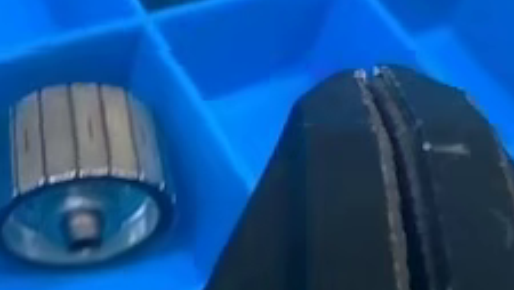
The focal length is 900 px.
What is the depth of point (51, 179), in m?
0.15
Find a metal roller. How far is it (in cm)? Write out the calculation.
Position in the image: (78, 195)
Endpoints: (59, 85), (88, 263)
Span in pixels = √((88 - 59)² + (263 - 85)²) = 180 px
Actual span ≈ 3.4 cm
Distance from the camera = focal length × actual span / span in pixels = 900 × 3.4 / 180 = 17.0 cm
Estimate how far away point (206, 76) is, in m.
0.20
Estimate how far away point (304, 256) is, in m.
0.07
